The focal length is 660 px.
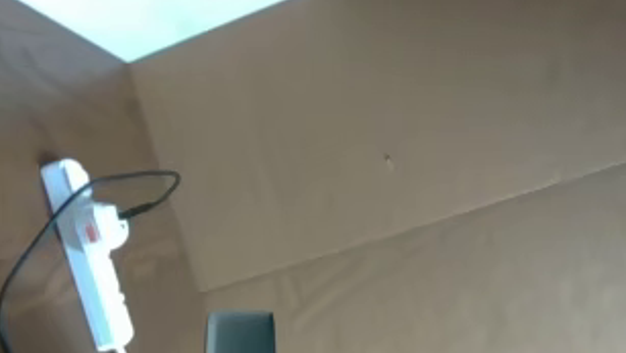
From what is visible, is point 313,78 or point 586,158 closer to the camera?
point 586,158

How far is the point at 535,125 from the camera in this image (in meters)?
1.022

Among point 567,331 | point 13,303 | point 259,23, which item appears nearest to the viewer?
point 13,303

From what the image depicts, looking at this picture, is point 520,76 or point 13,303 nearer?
point 13,303

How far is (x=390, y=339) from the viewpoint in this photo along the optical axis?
1.051 metres

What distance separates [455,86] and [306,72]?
0.756ft

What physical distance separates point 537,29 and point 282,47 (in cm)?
38.1

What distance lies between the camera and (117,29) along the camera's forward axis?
984 mm

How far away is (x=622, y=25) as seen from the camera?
1.003m

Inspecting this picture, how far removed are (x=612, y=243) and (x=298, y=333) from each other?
49.0 cm

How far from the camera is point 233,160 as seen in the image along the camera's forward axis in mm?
1103

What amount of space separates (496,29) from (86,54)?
60.4 cm

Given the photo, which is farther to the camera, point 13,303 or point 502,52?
point 502,52

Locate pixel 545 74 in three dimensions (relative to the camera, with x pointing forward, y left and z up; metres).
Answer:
(1.020, -0.335, 0.146)

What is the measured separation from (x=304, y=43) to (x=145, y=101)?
286 mm

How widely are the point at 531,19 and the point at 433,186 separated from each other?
10.95 inches

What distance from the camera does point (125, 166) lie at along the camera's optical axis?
0.961m

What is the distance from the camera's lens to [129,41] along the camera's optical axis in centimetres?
104.9

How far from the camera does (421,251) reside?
3.433 ft

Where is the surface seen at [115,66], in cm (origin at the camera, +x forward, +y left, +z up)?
(107.7, 32.6, 17.9)

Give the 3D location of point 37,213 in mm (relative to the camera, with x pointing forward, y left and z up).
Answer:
(647, 280, -37)

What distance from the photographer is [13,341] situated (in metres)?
0.528

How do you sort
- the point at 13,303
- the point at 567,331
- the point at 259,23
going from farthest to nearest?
the point at 259,23
the point at 567,331
the point at 13,303
